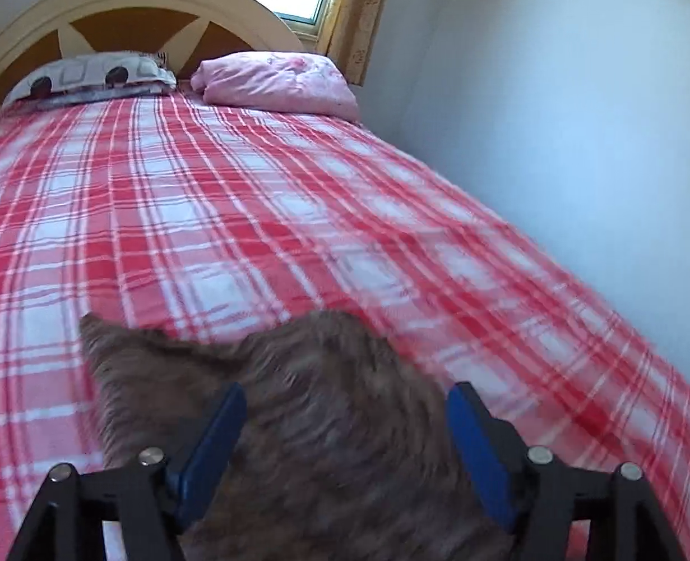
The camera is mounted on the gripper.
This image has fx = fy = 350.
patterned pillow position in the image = (91, 78)
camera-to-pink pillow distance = 98.2 cm
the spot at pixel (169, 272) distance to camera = 28.8 cm
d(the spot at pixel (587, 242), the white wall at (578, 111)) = 53.3 cm
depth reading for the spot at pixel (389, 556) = 13.1 cm
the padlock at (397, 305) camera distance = Not in view
